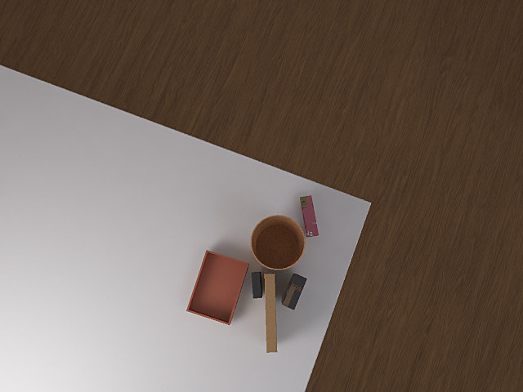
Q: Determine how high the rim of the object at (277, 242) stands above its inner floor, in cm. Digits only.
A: 11
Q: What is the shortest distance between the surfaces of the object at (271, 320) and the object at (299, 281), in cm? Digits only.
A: 1
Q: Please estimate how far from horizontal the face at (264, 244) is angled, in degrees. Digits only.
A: 0
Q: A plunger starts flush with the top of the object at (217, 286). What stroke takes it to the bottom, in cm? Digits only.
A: 2
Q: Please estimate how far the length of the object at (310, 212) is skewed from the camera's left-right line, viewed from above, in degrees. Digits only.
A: 81
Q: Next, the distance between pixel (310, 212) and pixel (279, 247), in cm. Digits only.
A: 10
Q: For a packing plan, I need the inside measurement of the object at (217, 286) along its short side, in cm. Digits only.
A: 8
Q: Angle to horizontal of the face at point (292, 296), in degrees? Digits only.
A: 0
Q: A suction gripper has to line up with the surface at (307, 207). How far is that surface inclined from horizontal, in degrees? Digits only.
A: 1
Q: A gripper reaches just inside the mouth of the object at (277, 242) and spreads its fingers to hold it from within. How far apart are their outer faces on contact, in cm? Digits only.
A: 10
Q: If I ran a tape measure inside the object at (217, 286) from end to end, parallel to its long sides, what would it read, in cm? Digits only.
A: 12
